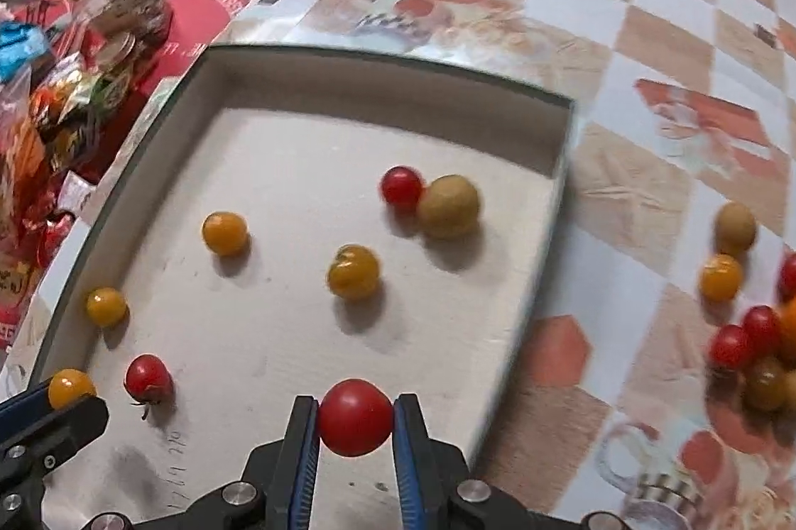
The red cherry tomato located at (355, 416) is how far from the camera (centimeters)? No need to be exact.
Roughly 11 cm.
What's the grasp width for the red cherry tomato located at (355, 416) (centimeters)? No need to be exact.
2 cm wide.
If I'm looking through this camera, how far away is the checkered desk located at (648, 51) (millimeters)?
Maybe 190 mm.
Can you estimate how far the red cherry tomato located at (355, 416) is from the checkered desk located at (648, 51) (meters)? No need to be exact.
Around 0.27 m, point to point.
